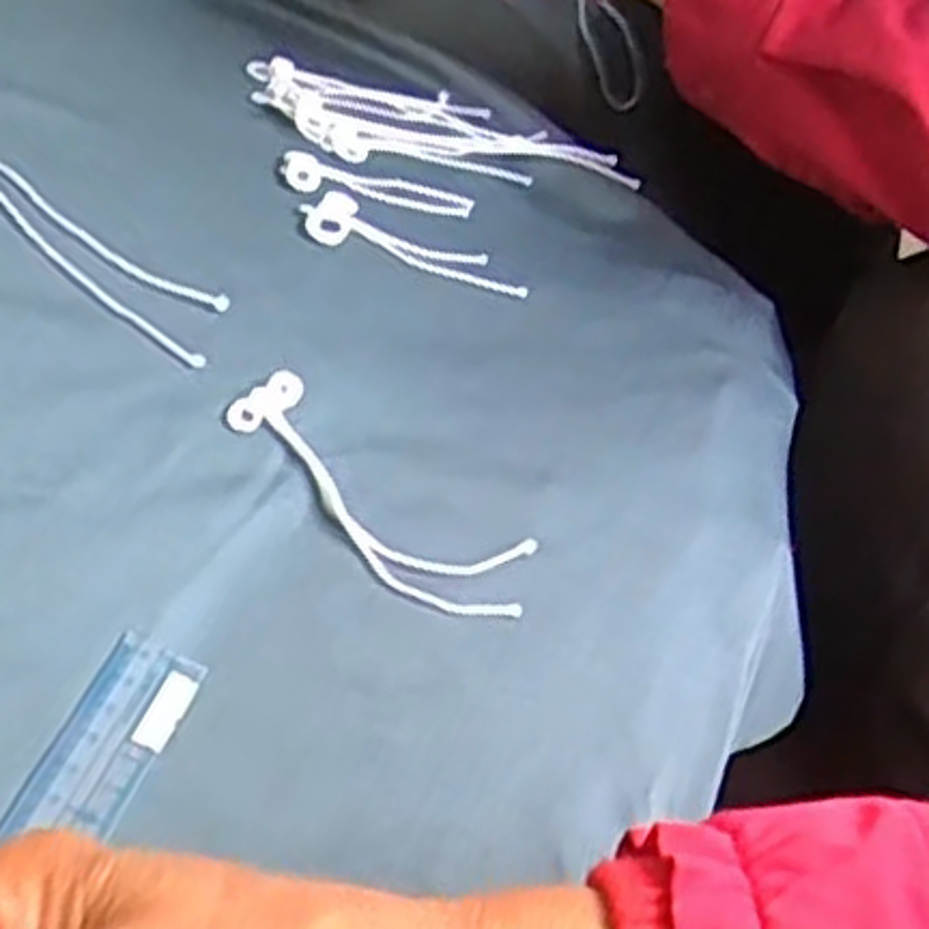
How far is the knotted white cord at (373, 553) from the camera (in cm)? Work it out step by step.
Opposite edges: (226, 407), (523, 614)
Physical size: about 11.8 cm
Size in pixels = sqrt((523 - 226)^2 + (614 - 407)^2) = 362 px
Focal length: about 1370 px
Depth = focal length * physical size / size in pixels = 1370 * 11.8 / 362 = 44.7 cm
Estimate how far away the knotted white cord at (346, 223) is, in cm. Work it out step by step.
Opposite edges: (301, 224), (528, 288)
Physical size: about 9.2 cm
Size in pixels = sqrt((528 - 301)^2 + (288 - 224)^2) = 236 px
Depth = focal length * physical size / size in pixels = 1370 * 9.2 / 236 = 53.4 cm
